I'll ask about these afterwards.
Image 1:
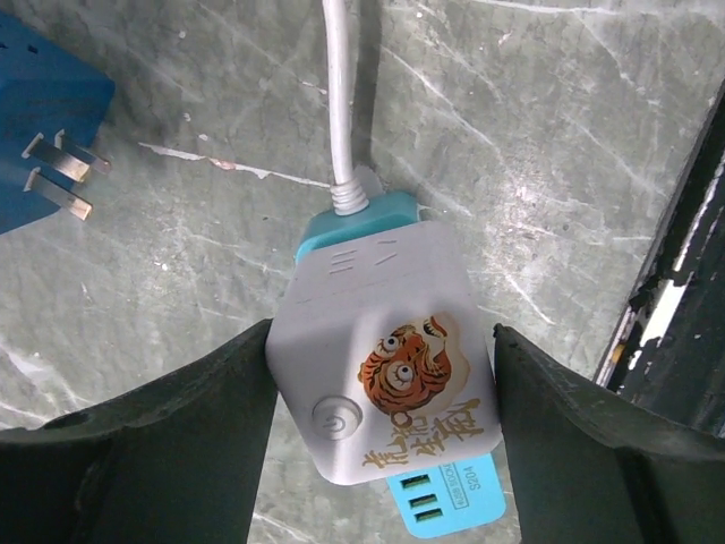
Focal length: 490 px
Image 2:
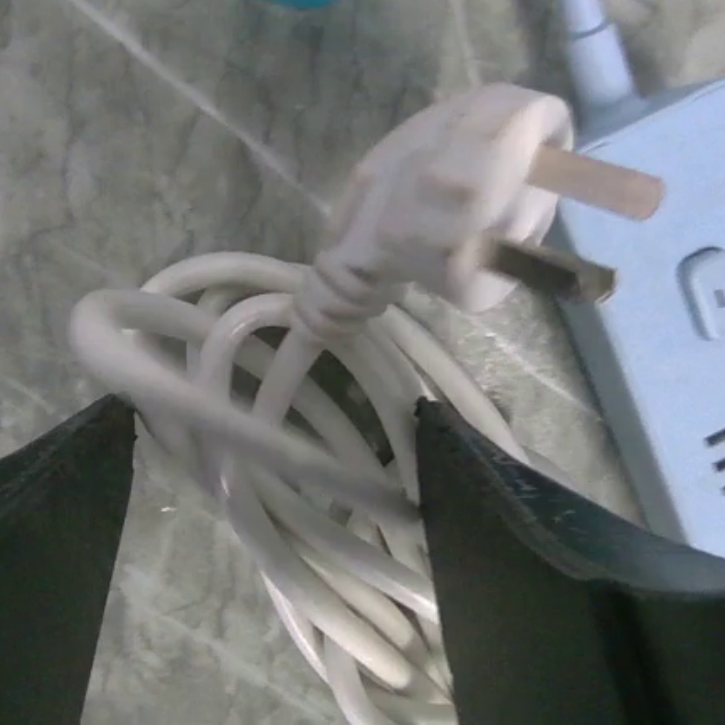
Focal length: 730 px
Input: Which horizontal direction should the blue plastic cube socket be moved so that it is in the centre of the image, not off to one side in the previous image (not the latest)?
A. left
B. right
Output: B. right
